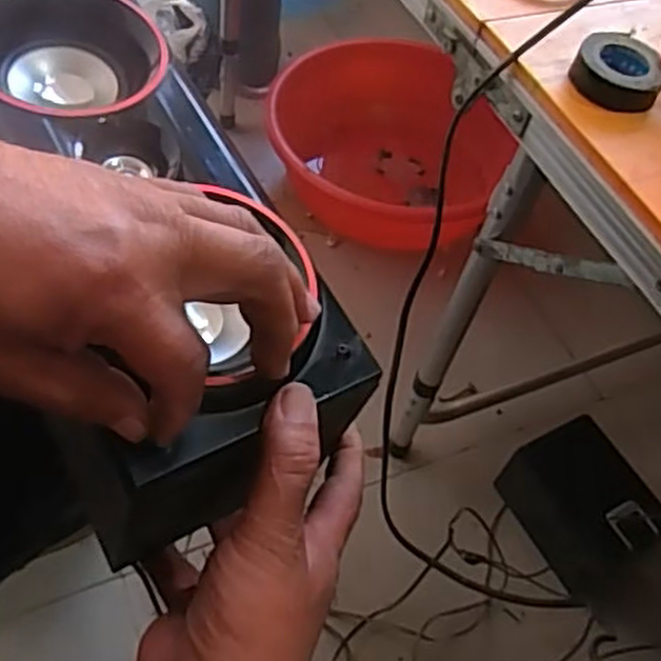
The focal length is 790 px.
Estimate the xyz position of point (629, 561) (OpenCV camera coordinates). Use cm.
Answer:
(29.6, 22.6, 80.9)

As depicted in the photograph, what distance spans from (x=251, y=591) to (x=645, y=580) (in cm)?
62.4

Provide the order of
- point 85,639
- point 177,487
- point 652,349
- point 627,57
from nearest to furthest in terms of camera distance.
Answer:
point 177,487, point 627,57, point 85,639, point 652,349

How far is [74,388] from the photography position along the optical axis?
0.266 metres

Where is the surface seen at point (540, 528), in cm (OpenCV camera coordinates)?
(22.0, 20.5, 85.2)

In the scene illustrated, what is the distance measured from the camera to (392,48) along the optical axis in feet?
3.757

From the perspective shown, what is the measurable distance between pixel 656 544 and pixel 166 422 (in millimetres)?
664

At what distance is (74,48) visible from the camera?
404 mm

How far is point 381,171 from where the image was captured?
1.182 m

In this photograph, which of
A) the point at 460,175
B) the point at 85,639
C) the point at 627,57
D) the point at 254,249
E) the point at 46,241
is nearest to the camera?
the point at 46,241

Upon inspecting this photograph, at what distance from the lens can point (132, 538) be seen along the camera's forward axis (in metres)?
0.364

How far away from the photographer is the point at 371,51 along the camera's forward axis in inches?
44.98

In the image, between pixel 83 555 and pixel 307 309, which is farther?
pixel 83 555

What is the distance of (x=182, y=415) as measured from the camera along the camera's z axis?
0.280m

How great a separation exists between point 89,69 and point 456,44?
0.243 m

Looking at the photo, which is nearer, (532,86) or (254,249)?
(254,249)

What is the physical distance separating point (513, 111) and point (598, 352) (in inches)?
21.06

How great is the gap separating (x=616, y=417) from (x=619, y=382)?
0.046 m

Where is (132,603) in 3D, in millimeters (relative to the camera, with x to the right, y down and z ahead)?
(-191, 260, 780)

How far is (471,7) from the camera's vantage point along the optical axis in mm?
498

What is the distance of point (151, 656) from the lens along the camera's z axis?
31.5 centimetres

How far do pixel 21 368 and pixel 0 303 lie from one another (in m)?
0.028

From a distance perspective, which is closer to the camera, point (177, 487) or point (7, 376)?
point (7, 376)
